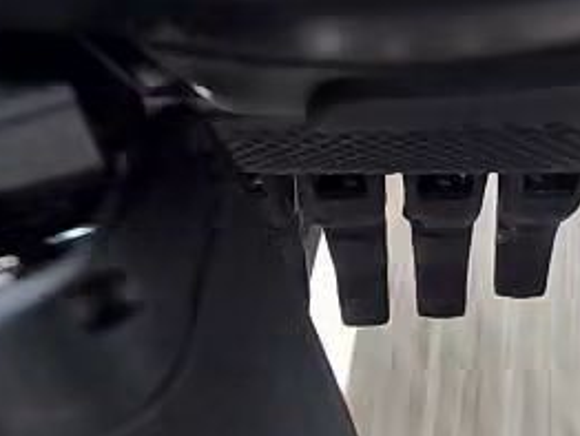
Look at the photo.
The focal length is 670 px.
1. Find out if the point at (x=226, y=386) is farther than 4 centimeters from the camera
yes
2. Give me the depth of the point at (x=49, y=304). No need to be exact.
Approximately 6 centimeters.
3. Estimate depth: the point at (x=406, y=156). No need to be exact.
It's about 8 centimeters away.
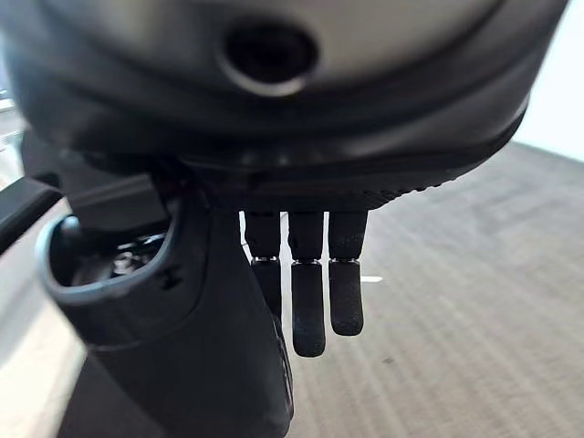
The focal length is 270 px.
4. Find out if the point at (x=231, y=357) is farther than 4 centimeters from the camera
yes
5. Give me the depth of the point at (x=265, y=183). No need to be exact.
Approximately 6 centimeters.
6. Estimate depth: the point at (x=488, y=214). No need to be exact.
It's about 72 centimeters away.
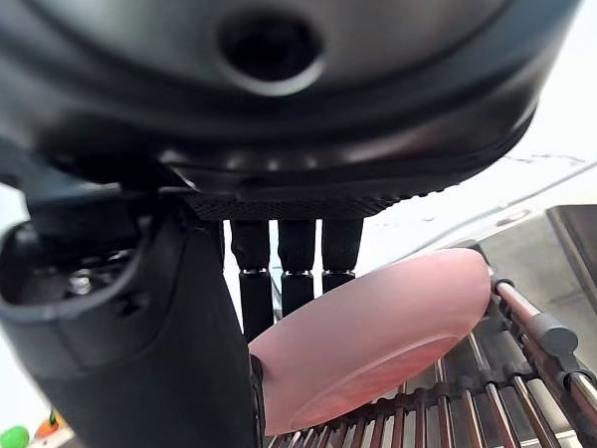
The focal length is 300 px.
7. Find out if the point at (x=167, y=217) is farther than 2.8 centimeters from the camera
yes
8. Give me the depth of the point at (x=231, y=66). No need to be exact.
Approximately 4 centimeters.
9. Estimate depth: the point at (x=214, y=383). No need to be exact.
It's about 7 centimeters away.
